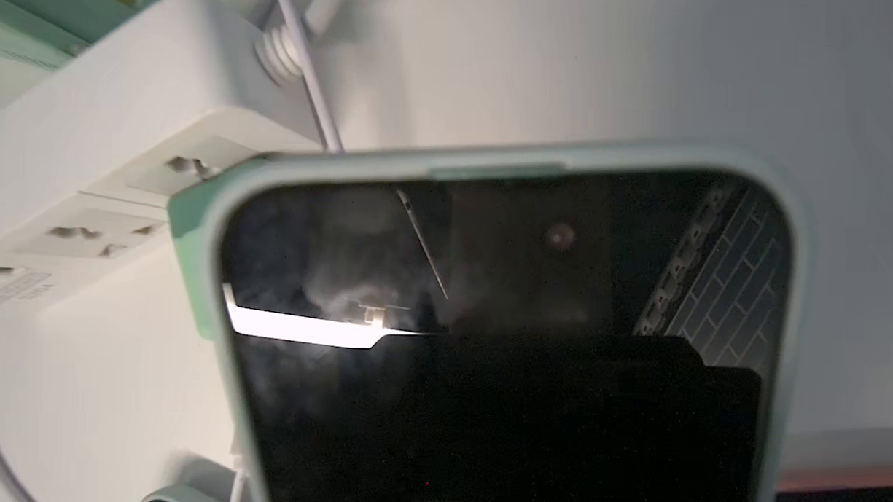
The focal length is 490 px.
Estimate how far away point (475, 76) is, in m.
0.159
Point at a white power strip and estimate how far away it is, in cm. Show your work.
Position in the image: (30, 210)
Endpoints: (25, 94), (127, 262)
Size in the image = √((127 - 25)² + (262 - 94)²) = 197 px
Real size ≈ 6.2 cm
Depth = focal length · real size / size in the image = 490 · 6.2 / 197 = 15.4 cm
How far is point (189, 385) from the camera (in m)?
0.191
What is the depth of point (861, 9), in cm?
13.4
